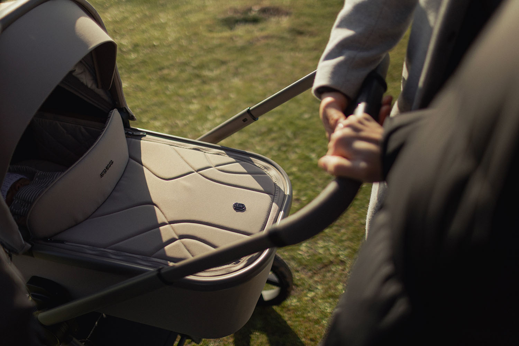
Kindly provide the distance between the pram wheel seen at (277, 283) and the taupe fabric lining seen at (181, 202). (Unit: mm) 390
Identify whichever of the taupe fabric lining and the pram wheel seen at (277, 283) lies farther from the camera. pram wheel
